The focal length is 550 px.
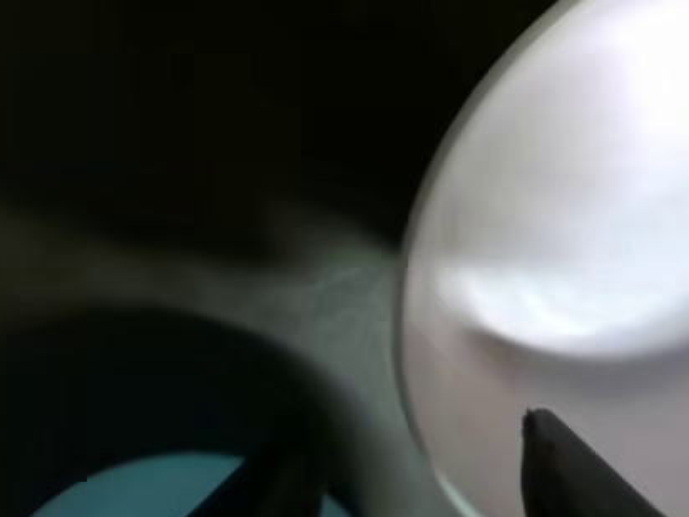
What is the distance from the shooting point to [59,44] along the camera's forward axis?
0.111 meters

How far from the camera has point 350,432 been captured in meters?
0.145

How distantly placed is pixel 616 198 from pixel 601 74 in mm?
28

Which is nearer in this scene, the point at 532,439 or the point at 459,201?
the point at 532,439

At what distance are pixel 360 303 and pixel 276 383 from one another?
3.0 centimetres

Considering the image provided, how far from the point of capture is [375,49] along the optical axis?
0.359ft

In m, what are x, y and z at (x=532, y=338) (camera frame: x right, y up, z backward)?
(0.047, -0.020, -0.131)

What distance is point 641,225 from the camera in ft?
0.391

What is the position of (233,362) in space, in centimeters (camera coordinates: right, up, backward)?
(-2.6, -2.5, -13.6)

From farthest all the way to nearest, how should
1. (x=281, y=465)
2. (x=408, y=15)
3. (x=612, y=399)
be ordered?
(x=612, y=399), (x=408, y=15), (x=281, y=465)

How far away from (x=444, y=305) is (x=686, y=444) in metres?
0.080

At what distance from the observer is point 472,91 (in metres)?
0.112

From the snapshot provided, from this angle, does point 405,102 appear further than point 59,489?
No

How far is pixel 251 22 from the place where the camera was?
10.8 centimetres

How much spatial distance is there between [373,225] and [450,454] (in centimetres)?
6.7

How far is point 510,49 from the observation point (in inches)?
4.28

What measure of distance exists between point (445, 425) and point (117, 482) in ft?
0.275

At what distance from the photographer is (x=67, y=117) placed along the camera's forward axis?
0.116m

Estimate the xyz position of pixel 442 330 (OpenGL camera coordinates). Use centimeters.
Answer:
(2.4, -1.7, -13.1)

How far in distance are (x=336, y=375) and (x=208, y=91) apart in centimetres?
7.2

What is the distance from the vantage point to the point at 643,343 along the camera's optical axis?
130 millimetres

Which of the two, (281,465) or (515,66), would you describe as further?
(515,66)

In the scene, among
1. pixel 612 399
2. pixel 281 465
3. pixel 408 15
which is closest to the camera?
pixel 281 465
